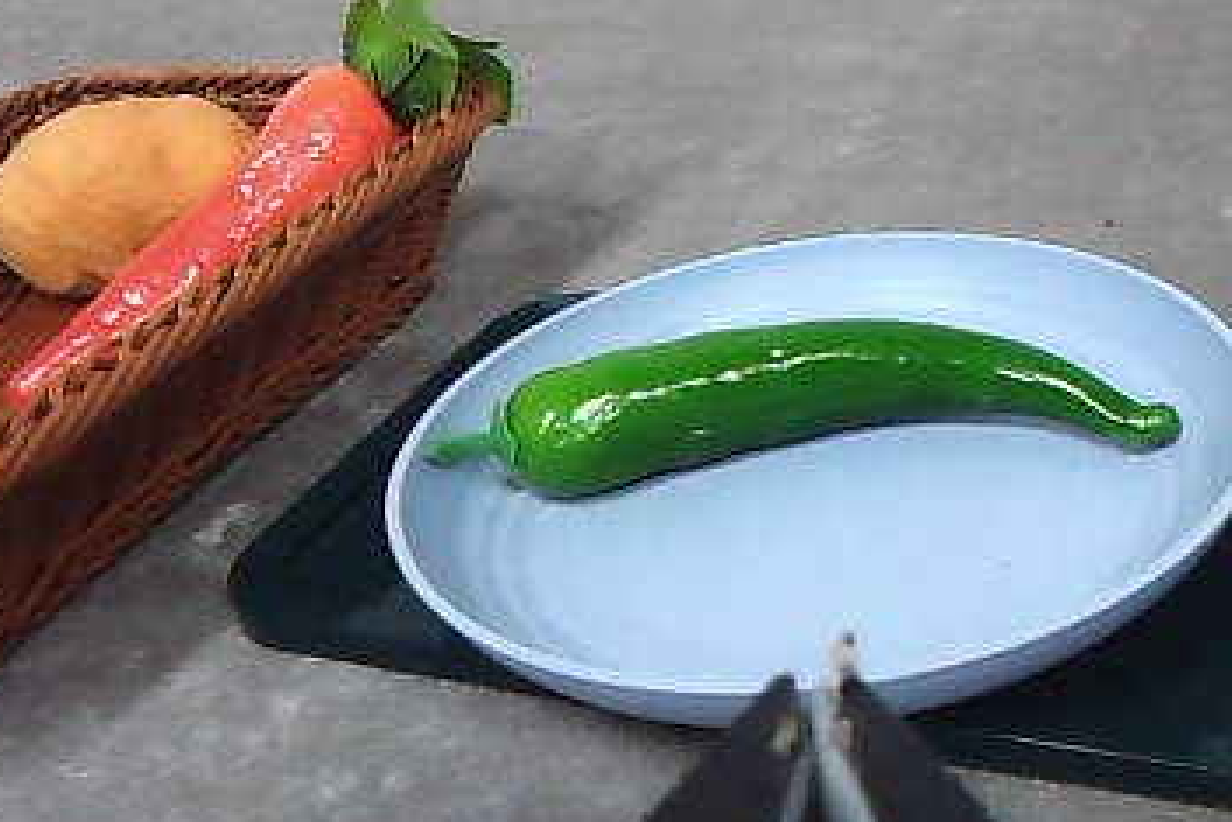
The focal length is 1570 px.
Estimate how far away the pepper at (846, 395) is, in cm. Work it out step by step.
Real size ≈ 14.3 cm
Edges: (492, 424), (1092, 375)
Apparent size = sqrt((1092 - 492)^2 + (424 - 375)^2) = 602 px
Distance = focal length * real size / apparent size = 1570 * 14.3 / 602 = 37.3 cm
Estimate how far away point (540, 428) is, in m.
0.370
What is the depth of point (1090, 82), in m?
0.591
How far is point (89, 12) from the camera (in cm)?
88.4
